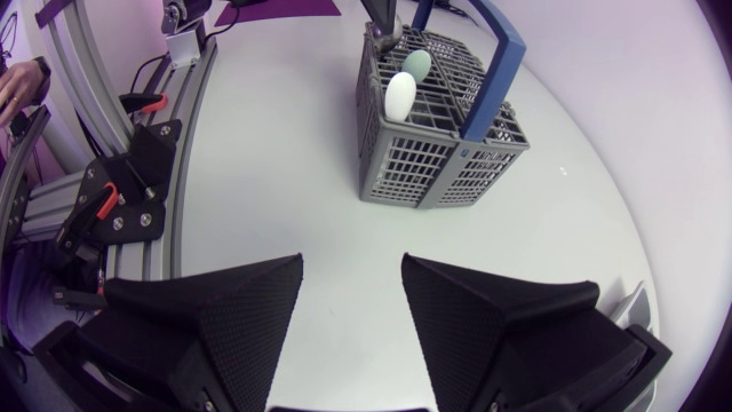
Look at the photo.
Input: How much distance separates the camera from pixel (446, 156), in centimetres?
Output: 21.8 centimetres
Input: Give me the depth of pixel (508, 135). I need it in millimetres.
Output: 208 millimetres
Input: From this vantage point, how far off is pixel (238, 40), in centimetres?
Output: 46.8 centimetres
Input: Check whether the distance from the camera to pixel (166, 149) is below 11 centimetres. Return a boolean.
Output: false
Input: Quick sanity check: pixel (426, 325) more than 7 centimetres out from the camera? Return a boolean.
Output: true
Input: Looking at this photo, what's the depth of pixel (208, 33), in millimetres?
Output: 488 millimetres
